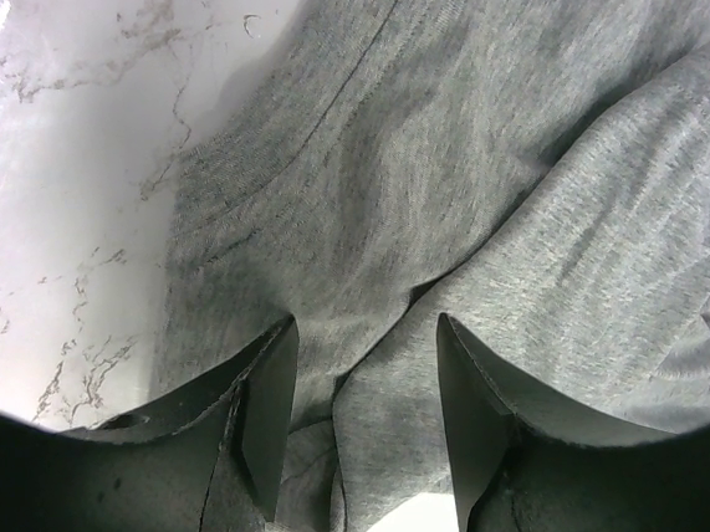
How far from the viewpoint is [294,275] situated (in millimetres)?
147

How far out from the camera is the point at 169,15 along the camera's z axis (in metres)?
0.11

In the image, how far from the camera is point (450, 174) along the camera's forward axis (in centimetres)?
15.5

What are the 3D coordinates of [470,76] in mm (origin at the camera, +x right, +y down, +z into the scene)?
(35, -57, 146)

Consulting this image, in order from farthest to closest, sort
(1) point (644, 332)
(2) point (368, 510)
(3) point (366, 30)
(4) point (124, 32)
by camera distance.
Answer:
1. (1) point (644, 332)
2. (2) point (368, 510)
3. (3) point (366, 30)
4. (4) point (124, 32)

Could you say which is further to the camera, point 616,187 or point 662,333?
point 662,333

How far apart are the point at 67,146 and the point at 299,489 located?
0.12 m

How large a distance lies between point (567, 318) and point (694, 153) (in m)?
0.08

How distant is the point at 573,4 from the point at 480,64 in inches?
1.50

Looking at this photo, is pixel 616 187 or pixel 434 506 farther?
pixel 434 506

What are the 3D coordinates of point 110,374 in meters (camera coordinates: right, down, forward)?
(-0.069, 0.031, 0.138)

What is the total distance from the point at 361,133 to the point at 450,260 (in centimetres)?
5.5

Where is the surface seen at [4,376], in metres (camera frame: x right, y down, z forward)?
(-0.089, 0.028, 0.125)

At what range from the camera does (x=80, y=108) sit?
108 millimetres

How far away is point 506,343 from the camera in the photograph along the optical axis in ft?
0.65

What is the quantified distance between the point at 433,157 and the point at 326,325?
0.207 feet

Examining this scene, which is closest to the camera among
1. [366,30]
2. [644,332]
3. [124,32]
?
[124,32]

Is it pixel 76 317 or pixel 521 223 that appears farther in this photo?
pixel 521 223

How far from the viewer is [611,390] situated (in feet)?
0.80

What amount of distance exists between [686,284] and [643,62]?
4.08 inches

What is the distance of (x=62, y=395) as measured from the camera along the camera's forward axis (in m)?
0.13

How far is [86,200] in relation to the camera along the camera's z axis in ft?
0.38

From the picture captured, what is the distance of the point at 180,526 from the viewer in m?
0.06
